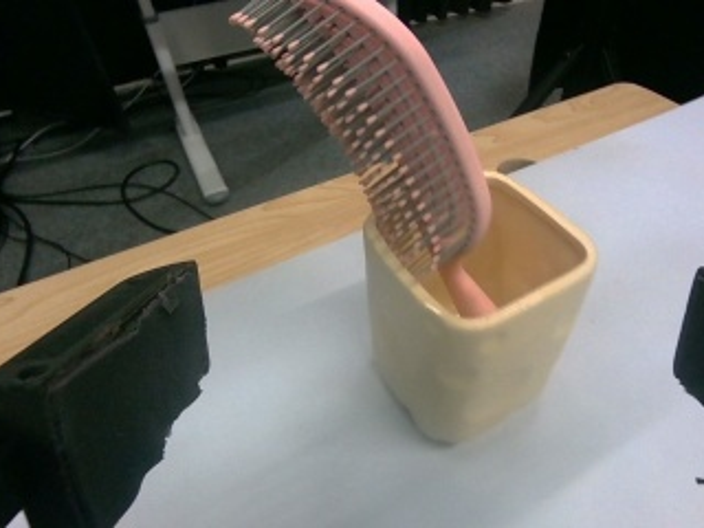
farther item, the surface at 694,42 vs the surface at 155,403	surface at 694,42
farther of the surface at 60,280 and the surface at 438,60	surface at 438,60
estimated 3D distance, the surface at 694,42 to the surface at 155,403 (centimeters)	132.4
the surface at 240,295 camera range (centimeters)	33.5
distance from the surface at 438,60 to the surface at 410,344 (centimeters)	195.8
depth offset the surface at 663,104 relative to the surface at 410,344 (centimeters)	30.5
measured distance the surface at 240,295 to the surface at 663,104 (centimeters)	51.2
